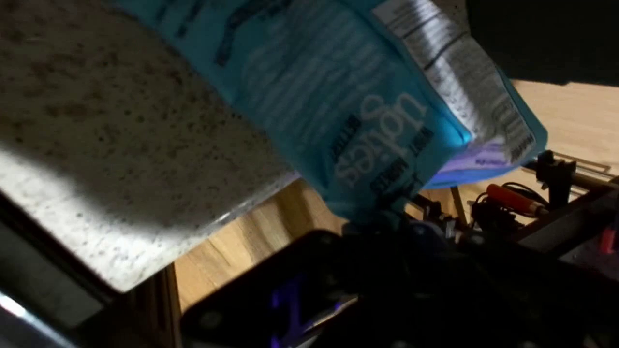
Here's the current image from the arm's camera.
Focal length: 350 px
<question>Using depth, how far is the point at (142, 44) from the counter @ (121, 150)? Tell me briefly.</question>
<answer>Straight line: 5.6 cm.</answer>
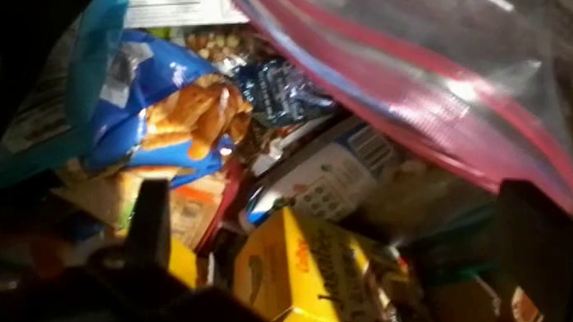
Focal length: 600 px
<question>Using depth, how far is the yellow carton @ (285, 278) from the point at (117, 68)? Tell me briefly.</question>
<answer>Straight line: 17.5 cm.</answer>
